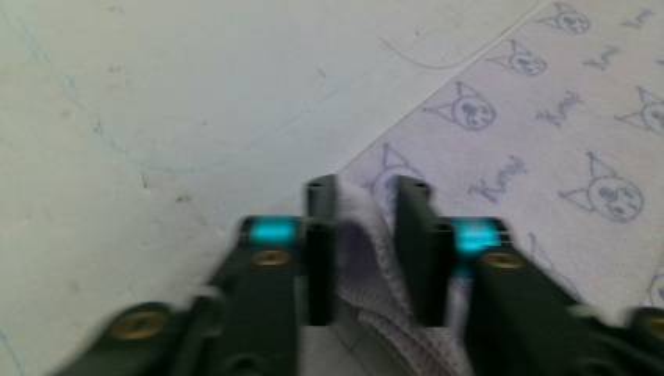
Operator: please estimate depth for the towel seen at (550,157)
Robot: ~16 centimeters
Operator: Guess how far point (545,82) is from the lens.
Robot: ~19 centimeters
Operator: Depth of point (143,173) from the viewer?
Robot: ~12 centimeters
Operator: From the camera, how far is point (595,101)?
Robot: ~19 centimeters
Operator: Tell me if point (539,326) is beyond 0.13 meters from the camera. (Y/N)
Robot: N
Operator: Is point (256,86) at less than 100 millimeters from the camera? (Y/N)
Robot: N
